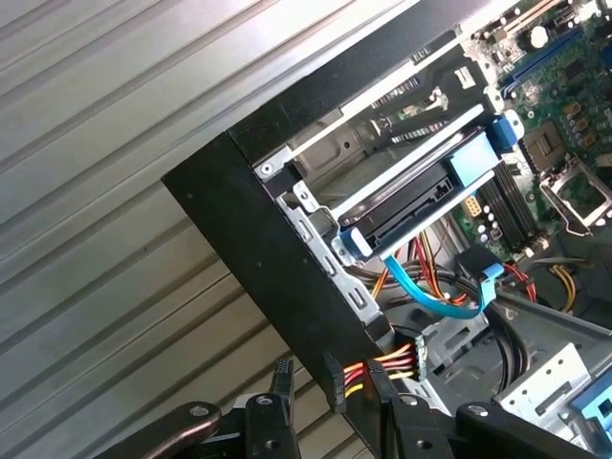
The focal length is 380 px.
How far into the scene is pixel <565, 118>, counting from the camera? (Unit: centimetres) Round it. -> It's 39 centimetres away.
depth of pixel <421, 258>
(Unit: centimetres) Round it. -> I'd say 31 centimetres.
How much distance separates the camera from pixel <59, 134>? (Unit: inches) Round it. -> Maybe 12 inches.
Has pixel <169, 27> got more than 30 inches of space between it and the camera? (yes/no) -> No
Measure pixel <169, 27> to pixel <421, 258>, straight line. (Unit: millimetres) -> Roughly 288 millimetres in a straight line.
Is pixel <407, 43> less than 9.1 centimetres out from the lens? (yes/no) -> No
